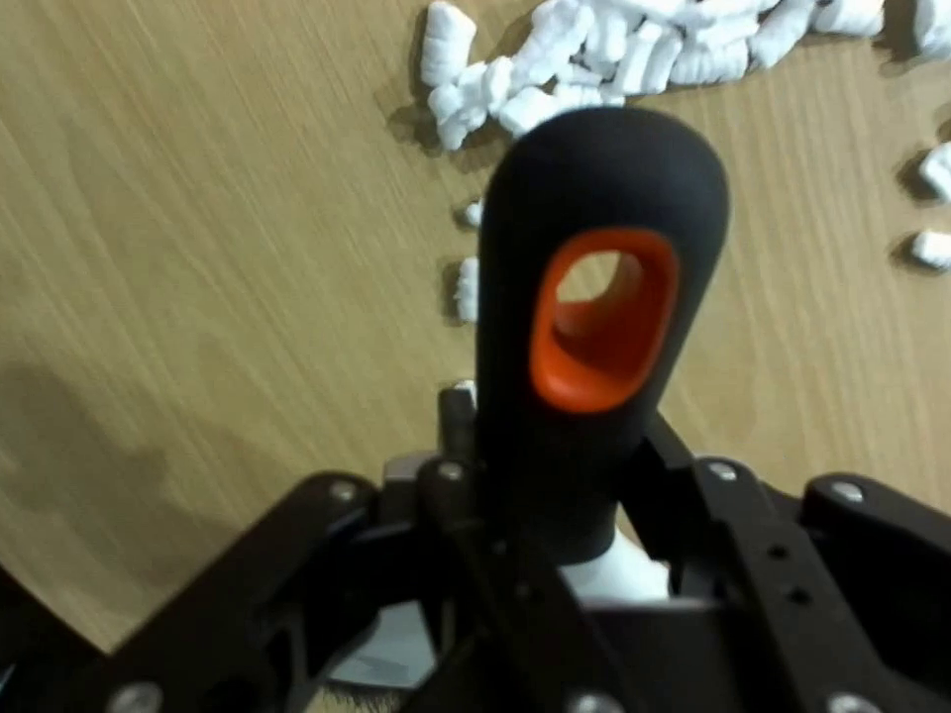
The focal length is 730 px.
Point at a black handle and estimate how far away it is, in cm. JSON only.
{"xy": [600, 167], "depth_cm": 9.8}
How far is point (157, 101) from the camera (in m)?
0.309
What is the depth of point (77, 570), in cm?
40.5
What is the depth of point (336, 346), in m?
0.350
